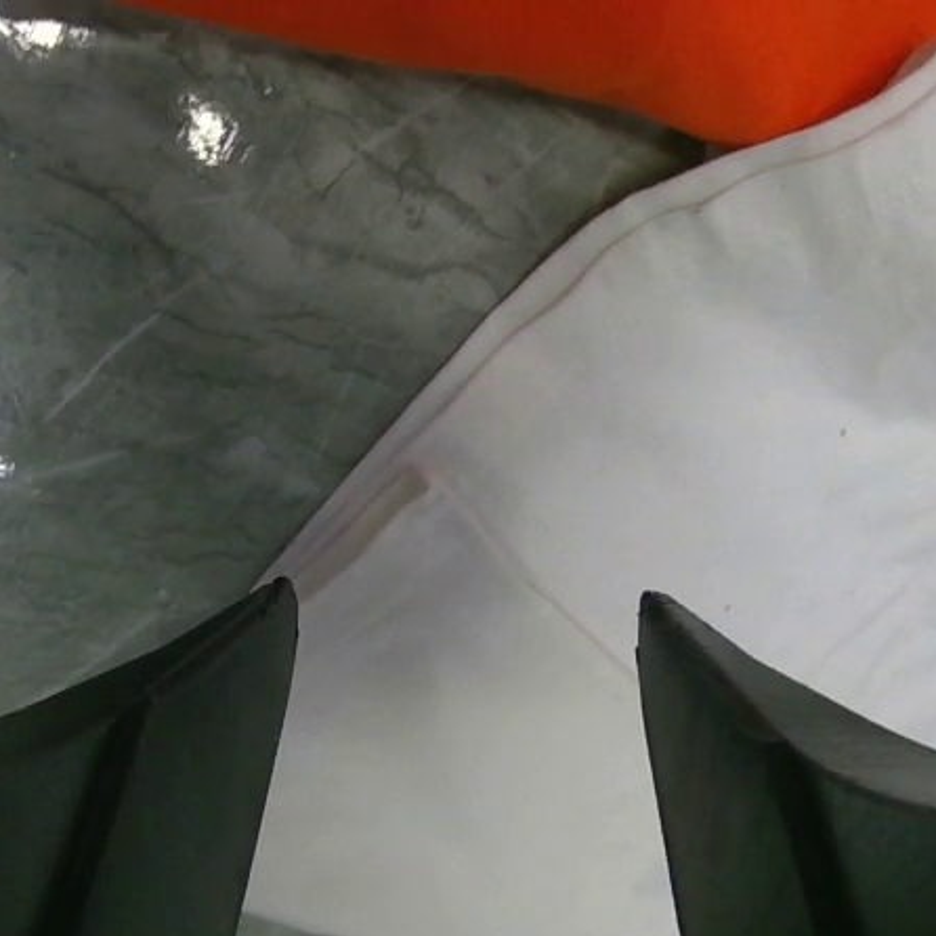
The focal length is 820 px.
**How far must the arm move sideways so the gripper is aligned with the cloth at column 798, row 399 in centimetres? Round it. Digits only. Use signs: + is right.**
9

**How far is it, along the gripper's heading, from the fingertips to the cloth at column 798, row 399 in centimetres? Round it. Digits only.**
10

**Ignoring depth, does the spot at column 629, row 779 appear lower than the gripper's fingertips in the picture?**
yes

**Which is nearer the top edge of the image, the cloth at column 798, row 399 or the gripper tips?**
the cloth at column 798, row 399

